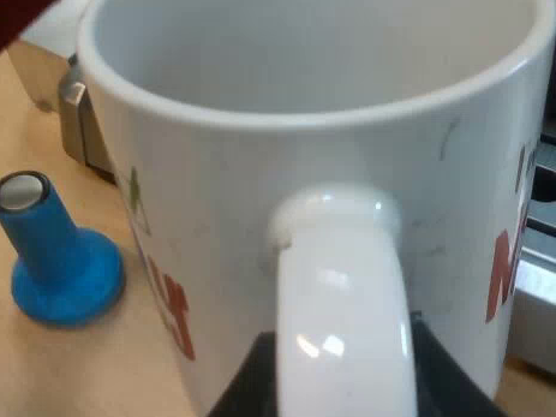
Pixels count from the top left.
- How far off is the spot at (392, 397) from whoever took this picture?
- I'd estimate 8.1cm.
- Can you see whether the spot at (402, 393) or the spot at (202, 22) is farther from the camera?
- The spot at (202, 22) is the more distant one.
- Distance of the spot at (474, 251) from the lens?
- It's about 12.4cm away.
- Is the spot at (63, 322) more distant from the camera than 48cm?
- no
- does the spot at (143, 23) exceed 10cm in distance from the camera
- yes
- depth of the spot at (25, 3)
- Somewhere near 18.7cm.
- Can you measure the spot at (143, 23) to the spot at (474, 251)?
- That's roughly 7.7cm.
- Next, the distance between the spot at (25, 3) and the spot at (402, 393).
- Close to 14.8cm.
